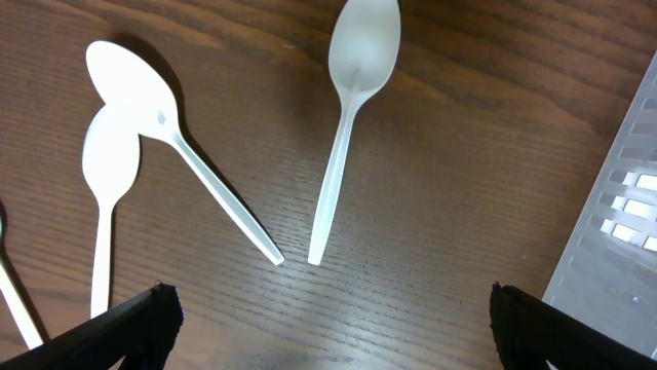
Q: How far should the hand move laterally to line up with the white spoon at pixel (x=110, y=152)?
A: Left: 14.1 cm
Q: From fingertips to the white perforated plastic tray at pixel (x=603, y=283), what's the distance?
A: About 16.7 cm
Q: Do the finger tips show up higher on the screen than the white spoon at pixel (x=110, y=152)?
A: No
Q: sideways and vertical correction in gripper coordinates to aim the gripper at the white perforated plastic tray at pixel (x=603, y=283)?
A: Right: 14.5 cm, then down: 5.1 cm
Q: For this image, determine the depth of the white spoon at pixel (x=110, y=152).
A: About 21.2 cm
